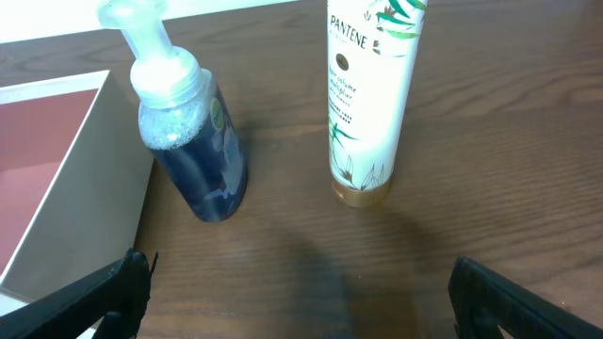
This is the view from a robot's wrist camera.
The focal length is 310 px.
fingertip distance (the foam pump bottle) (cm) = 13.3
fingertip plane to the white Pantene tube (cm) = 8.1
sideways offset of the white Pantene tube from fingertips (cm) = right: 3.4
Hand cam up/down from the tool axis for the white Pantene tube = up
